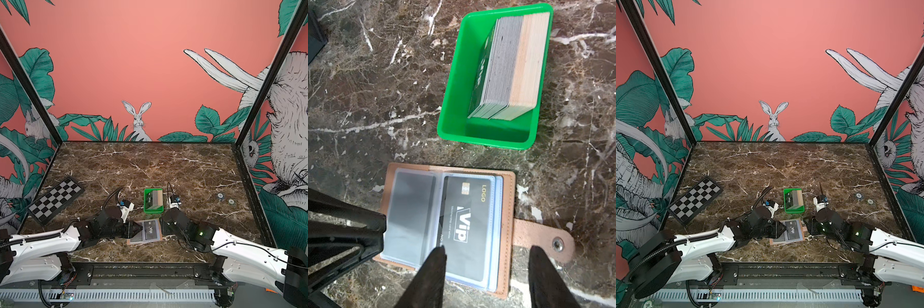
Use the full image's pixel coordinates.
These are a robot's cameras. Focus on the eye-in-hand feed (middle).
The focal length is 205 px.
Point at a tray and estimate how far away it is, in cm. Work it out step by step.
Pixel: (451, 93)
Opposite edges: (484, 145), (504, 8)
Span in the image = √((504 - 484)² + (145 - 8)²) = 138 px
Physical span ≈ 13.1 cm
Depth = focal length × physical span / span in the image = 205 × 13.1 / 138 = 19.5 cm
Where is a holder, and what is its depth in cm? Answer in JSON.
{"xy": [506, 204], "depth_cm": 19.3}
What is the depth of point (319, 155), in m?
0.32
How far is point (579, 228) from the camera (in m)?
0.17
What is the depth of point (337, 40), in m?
0.38
